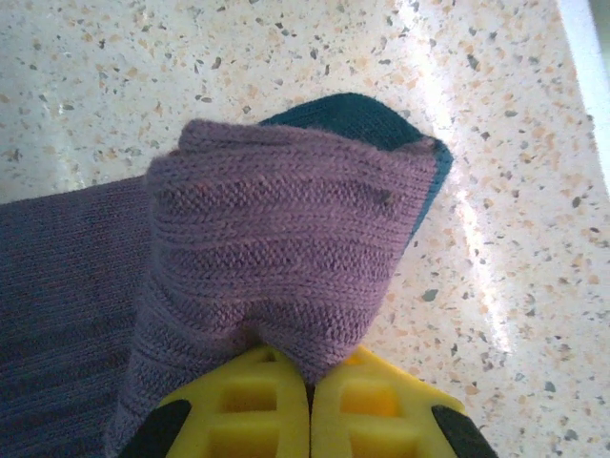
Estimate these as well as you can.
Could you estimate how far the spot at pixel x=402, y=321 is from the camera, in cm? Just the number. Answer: 11.5
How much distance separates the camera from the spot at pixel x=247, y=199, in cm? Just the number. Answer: 6.3
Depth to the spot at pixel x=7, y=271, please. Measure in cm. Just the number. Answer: 10.7
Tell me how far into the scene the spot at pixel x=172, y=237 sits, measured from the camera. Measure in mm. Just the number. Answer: 65
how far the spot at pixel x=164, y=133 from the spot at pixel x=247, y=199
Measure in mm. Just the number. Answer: 66
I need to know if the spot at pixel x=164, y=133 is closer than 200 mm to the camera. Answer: Yes
